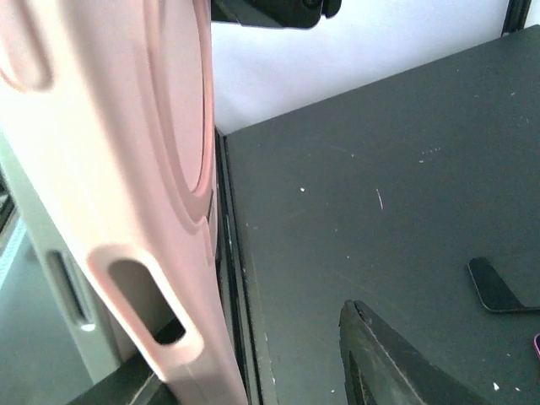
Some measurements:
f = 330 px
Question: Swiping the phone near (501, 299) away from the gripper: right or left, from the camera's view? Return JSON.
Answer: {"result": "right"}

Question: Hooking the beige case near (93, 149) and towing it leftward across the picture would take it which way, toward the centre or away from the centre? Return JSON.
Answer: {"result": "away from the centre"}

